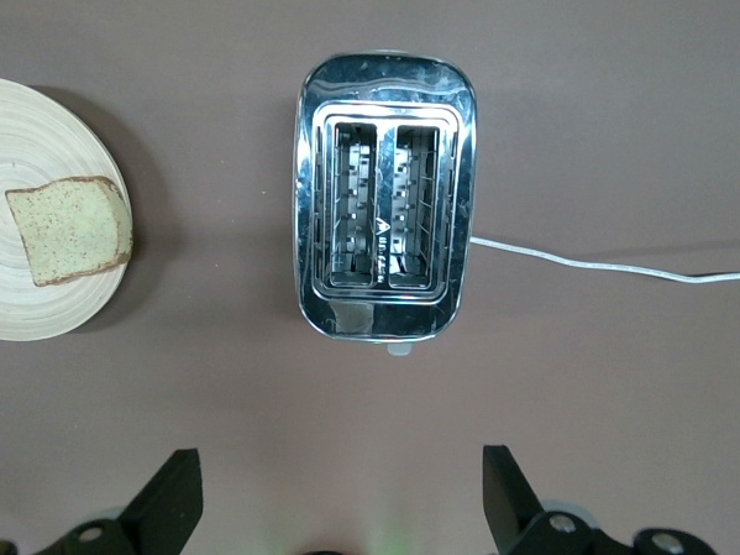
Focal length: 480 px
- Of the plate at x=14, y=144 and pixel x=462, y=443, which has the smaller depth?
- the plate at x=14, y=144
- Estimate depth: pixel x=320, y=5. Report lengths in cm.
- 53.9 cm
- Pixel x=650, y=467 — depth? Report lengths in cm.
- 67.4 cm
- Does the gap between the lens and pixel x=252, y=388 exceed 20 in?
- yes
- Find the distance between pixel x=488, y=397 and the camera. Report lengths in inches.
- 25.5 in
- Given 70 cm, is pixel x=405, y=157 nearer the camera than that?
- yes
